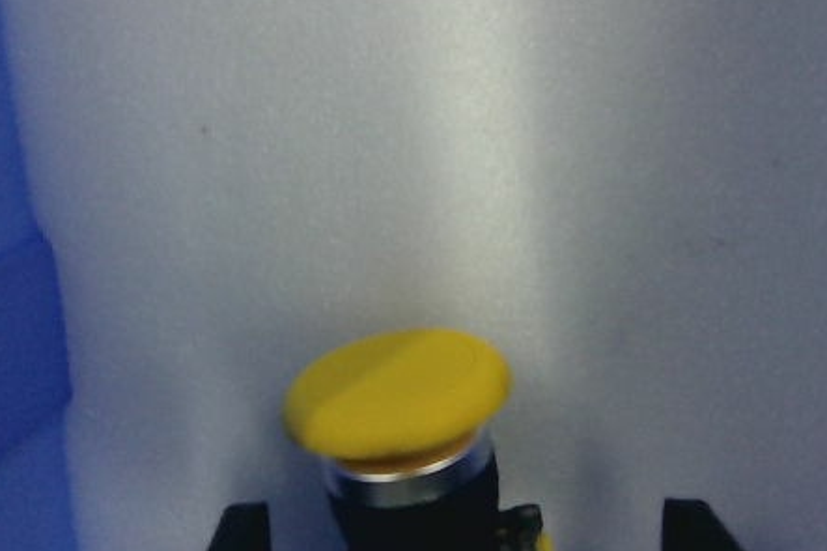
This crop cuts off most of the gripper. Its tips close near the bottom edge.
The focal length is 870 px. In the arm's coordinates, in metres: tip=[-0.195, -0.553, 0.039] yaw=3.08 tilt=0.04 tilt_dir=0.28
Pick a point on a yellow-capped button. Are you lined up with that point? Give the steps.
Yellow-capped button: pixel (409, 395)
Spot straight below the gripper: (463, 540)
Gap right in the image ≈ -0.010 m
Gap up in the image ≈ 0.031 m
Image right, in the arm's axes = (cos(yaw), sin(yaw)) = (cos(3.08), sin(3.08)) = (-0.998, 0.062)
Image up, in the arm's axes = (-sin(yaw), cos(yaw)) = (-0.062, -0.998)
Move = gap right × image right + gap up × image up = -0.010 × (-0.998, 0.062) + 0.031 × (-0.062, -0.998) = (0.008, -0.032) m
New position = tip + move = (-0.195, -0.553) + (0.008, -0.032) = (-0.187, -0.585) m
Length of the move = √(0.008² + (-0.032)²) = 0.033 m
Lined up (within 0.02 m)? 0.033 ≥ 0.02, so no
